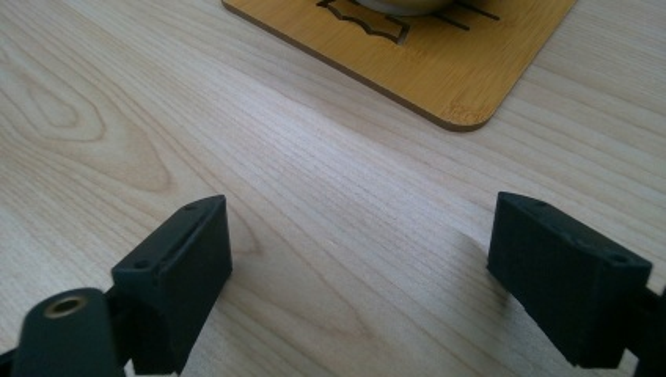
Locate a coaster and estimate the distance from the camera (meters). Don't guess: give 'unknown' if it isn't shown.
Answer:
(x=439, y=54), 0.142 m
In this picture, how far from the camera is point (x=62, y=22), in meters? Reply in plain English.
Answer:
Approximately 0.157 m.
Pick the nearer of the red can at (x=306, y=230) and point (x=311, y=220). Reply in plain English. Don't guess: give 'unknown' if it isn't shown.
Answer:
unknown
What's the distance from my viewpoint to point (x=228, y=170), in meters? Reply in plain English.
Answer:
Looks like 0.118 m.
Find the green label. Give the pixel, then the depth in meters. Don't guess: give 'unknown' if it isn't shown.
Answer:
unknown
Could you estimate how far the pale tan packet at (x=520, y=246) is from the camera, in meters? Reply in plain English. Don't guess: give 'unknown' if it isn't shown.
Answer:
unknown
